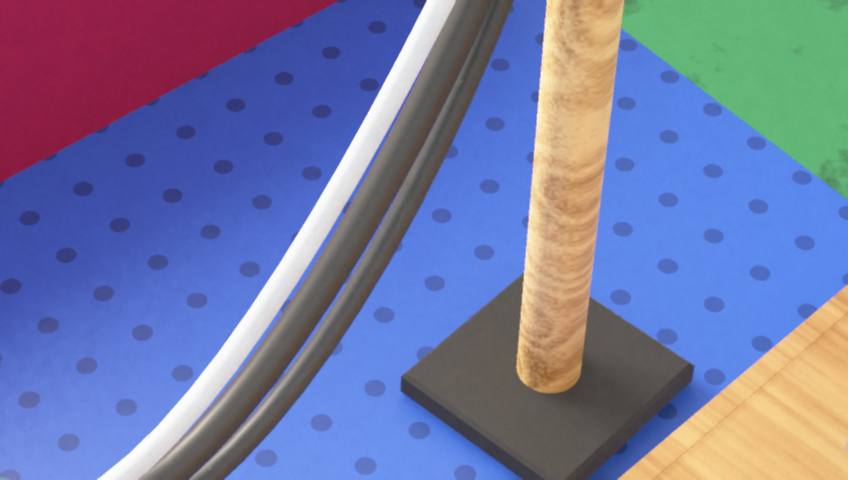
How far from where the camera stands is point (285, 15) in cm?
120.4

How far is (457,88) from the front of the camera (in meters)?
0.827

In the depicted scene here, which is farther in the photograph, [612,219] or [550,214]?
[612,219]

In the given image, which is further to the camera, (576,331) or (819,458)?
(576,331)

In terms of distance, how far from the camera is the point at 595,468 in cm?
101.1

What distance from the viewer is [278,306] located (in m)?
0.801

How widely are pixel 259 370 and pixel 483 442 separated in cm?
21.9

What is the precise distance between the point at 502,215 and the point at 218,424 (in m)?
0.337

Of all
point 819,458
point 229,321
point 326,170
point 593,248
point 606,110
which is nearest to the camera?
point 819,458

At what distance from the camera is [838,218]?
3.693 feet

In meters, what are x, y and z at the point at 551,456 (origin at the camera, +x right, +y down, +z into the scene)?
(0.057, 0.097, 1.002)

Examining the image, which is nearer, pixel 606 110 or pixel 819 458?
pixel 819 458

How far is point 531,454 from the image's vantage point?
100.3 centimetres

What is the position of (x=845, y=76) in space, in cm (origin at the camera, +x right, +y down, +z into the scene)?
(43.7, -16.9, 232.8)

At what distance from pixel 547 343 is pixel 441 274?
108 millimetres

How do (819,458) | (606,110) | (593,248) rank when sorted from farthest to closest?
(593,248) → (606,110) → (819,458)

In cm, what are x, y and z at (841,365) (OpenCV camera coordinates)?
(14.6, 4.4, 78.8)

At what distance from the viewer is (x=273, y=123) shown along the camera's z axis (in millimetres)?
1162

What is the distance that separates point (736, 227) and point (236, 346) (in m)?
0.394

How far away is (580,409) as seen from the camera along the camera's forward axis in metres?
1.021

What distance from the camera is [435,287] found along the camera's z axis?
3.571 feet

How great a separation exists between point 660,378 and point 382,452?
5.22 inches

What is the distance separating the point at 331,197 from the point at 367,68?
0.403 meters
